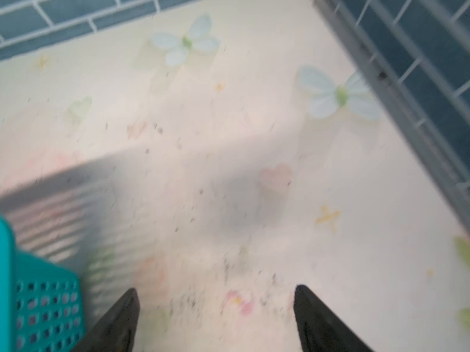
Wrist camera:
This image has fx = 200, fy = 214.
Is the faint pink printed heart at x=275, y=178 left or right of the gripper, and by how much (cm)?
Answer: right 7.5 cm
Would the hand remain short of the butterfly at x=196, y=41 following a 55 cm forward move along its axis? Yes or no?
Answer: no
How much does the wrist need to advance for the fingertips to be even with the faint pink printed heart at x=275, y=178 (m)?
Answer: 0.152 m
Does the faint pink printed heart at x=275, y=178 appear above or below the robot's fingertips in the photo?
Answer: above
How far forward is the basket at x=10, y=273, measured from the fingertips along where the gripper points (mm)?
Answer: 22 mm
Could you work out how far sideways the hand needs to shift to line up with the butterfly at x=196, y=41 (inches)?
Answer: left 1.1 in
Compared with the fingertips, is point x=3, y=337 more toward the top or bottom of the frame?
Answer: bottom
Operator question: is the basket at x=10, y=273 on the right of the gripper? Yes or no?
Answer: no
